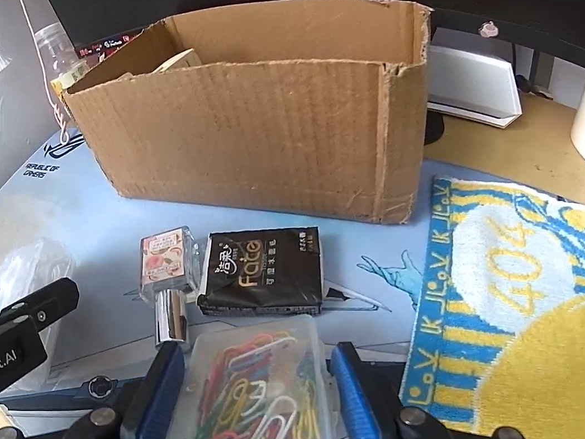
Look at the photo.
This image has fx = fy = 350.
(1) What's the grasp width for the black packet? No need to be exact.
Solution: 0.06 m
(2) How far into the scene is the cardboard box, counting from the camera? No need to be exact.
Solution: 0.15 m
